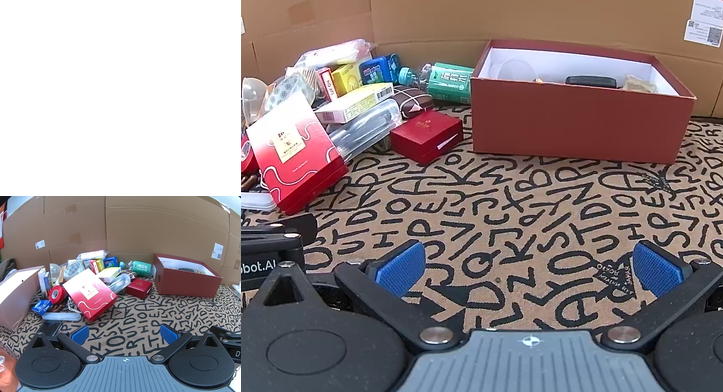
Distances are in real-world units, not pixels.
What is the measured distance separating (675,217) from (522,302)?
203mm

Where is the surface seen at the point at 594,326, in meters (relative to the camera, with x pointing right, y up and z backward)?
(0.087, -0.108, -0.233)

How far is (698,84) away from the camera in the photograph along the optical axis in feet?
1.55

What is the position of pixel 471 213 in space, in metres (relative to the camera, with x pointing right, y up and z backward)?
(-0.011, -0.019, -0.344)

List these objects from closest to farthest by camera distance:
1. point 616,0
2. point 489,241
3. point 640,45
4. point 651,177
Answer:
point 489,241, point 651,177, point 616,0, point 640,45

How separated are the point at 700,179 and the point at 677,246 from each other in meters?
0.15

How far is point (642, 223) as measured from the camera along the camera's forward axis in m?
0.32

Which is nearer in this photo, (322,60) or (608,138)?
(608,138)

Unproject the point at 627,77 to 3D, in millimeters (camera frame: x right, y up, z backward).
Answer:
(231, 189, -448)

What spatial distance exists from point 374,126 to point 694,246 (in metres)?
0.43

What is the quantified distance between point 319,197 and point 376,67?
0.838 ft

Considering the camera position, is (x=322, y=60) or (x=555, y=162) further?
(x=322, y=60)

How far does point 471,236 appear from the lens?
1.051 ft

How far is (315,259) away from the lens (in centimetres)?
29.7

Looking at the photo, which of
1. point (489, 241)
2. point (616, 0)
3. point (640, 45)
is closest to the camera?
point (489, 241)

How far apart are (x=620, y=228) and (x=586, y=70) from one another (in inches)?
11.97

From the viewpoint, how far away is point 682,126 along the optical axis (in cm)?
35.1

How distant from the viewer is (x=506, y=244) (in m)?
0.31

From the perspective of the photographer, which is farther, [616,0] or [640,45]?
[640,45]

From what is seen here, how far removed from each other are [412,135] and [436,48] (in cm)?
20.5

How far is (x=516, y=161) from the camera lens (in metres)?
0.42

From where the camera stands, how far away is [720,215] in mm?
309

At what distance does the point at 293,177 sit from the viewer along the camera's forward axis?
1.093 ft
